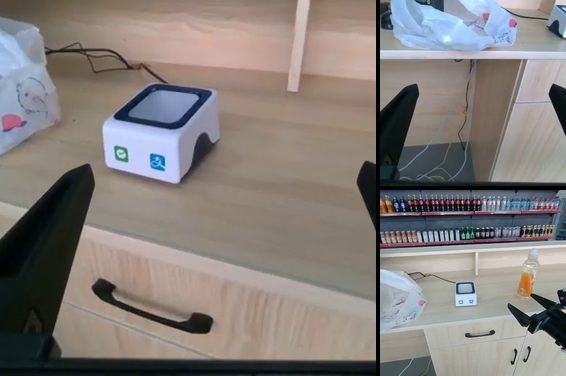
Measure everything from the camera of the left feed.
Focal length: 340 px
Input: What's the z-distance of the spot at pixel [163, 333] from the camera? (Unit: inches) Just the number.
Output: 14.6
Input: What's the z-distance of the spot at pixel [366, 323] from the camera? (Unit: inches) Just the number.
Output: 9.4
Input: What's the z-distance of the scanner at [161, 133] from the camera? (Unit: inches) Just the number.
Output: 13.3
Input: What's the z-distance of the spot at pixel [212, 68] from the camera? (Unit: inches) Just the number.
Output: 27.4
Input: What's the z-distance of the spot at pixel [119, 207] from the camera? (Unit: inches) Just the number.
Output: 13.2
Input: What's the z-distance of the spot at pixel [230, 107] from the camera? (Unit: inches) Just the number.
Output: 20.8
